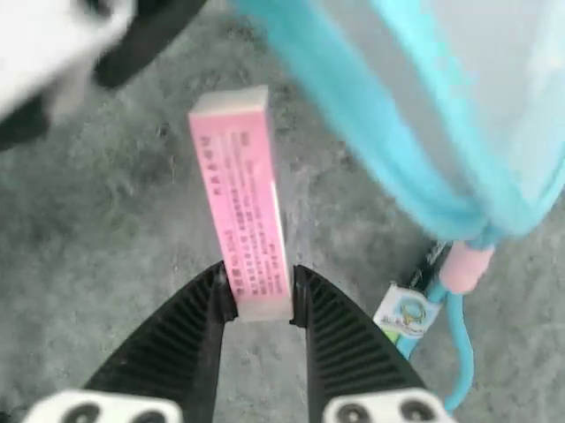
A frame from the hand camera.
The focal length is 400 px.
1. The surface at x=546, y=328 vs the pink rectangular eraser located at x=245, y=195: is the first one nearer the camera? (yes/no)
no
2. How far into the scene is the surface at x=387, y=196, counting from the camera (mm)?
That's 207 mm.
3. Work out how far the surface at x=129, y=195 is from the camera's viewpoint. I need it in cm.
Looks like 19.8 cm.
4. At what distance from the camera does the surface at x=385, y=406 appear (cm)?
It's roughly 7.4 cm from the lens.
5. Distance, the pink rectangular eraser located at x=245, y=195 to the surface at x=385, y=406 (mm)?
60 mm
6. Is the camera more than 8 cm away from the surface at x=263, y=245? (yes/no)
yes
